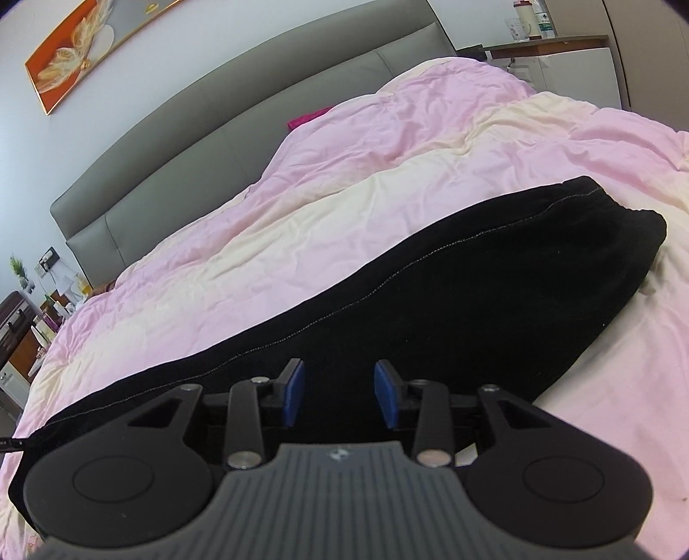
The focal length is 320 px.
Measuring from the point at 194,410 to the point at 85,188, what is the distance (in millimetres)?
1559

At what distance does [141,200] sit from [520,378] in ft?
4.42

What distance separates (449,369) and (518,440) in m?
0.16

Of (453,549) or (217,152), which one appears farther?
(217,152)

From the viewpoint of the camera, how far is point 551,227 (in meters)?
0.24

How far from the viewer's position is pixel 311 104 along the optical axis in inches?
39.46

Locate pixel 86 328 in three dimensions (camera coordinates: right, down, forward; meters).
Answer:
(-0.803, 0.129, 0.782)

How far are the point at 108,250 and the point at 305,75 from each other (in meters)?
1.09

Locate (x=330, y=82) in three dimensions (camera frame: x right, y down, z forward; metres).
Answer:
(-0.038, -0.729, 0.985)

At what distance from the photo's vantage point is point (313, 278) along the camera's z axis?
16.61 inches

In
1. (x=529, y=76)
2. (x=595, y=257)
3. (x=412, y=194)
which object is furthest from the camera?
(x=529, y=76)

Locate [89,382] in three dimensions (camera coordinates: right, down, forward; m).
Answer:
(-0.542, 0.205, 0.518)

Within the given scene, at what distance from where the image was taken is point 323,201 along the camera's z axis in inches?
22.68

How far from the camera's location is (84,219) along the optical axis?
1.11 m

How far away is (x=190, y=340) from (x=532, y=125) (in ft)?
2.30

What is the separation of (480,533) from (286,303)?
383 millimetres

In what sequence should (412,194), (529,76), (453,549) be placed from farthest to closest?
(529,76)
(412,194)
(453,549)

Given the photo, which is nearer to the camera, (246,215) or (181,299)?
(181,299)

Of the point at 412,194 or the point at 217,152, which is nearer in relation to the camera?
the point at 412,194

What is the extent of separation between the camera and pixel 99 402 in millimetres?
360

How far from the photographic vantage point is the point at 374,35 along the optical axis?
0.94 m

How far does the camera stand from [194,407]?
73mm

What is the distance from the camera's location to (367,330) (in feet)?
0.89
